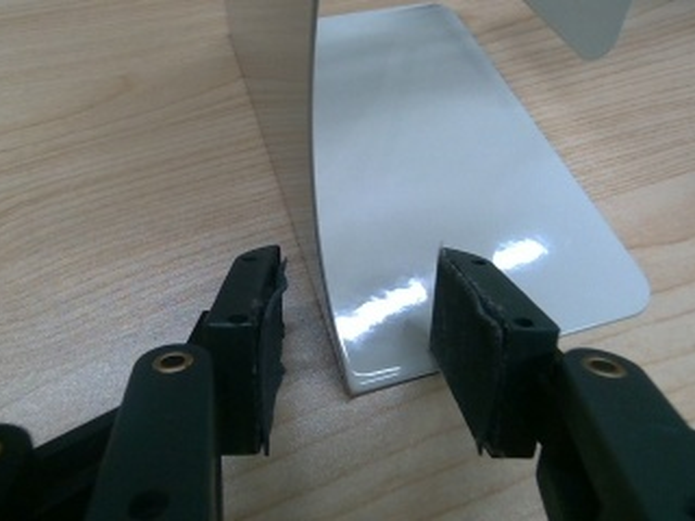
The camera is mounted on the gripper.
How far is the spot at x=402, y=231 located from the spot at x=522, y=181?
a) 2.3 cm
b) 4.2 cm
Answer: b)
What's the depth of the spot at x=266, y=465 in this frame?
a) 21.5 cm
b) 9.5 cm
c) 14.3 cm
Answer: b)
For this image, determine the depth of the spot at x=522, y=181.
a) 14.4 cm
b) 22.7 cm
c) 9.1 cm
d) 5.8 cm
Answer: a)
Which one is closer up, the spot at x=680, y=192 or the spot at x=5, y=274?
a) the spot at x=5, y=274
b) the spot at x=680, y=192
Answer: a)
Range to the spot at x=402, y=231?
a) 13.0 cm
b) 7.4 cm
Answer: a)
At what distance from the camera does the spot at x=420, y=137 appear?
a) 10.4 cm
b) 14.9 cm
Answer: b)
